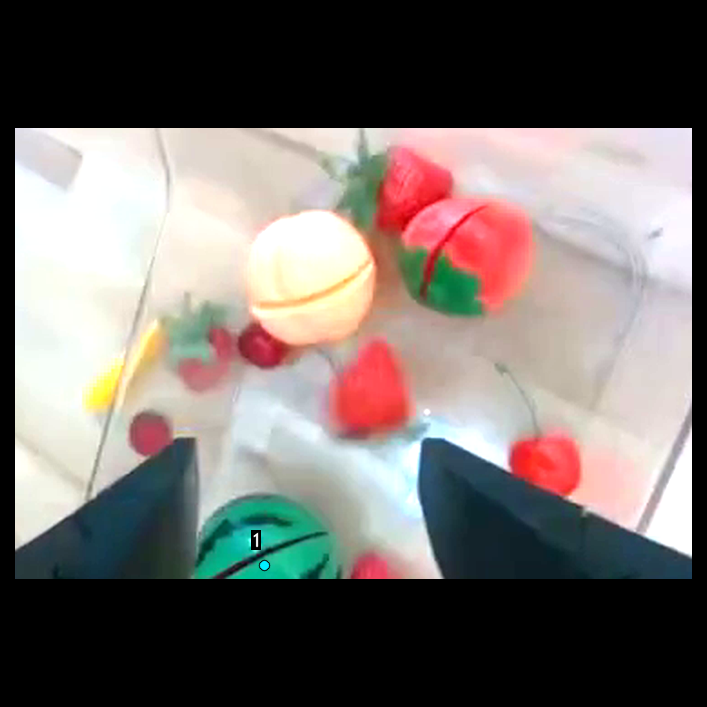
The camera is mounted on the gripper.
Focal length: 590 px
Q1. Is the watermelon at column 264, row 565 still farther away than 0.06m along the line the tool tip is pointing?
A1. yes

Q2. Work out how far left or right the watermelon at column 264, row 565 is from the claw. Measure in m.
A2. left: 0.012m

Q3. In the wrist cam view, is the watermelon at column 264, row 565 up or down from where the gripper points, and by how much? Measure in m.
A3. down: 0.095m

